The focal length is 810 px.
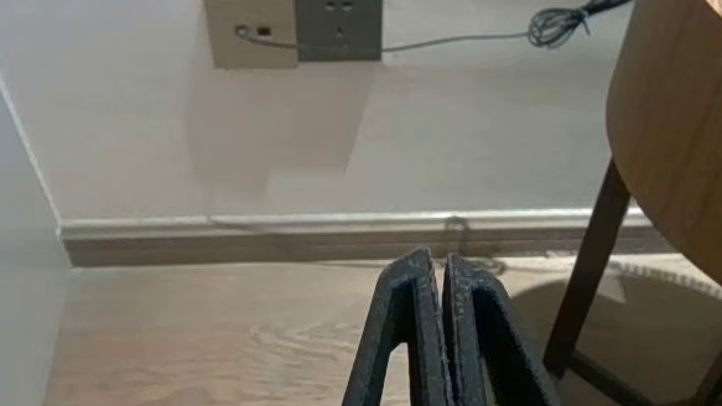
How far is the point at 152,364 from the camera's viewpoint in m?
0.992

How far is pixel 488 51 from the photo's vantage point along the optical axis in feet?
2.861

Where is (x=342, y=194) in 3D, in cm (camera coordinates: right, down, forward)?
(-2.3, -0.8, 102.8)

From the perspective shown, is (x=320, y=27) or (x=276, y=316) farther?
(x=276, y=316)

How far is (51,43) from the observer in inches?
33.19

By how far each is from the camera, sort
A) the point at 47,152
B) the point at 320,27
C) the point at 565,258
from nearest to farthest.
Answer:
the point at 320,27
the point at 47,152
the point at 565,258

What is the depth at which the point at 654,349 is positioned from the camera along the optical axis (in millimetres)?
996

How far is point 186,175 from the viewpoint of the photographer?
0.991m

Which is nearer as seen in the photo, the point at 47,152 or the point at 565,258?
the point at 47,152

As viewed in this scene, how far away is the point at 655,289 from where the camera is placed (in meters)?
1.073

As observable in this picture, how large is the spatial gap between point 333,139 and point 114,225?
0.319 m

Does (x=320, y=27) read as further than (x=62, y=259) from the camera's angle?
No

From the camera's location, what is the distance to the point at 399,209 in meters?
1.057

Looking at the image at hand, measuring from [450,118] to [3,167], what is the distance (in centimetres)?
49.3

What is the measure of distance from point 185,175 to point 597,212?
502mm

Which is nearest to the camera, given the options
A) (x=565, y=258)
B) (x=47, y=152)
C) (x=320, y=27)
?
(x=320, y=27)

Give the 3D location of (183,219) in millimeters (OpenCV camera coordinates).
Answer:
(-230, 24, 1054)

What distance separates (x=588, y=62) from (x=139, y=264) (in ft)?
2.076

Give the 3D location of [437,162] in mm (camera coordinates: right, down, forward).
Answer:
(93, -46, 992)

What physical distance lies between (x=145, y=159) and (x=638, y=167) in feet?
2.005

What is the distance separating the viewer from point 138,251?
1080 millimetres

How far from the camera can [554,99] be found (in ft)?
3.035

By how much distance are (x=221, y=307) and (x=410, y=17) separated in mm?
454
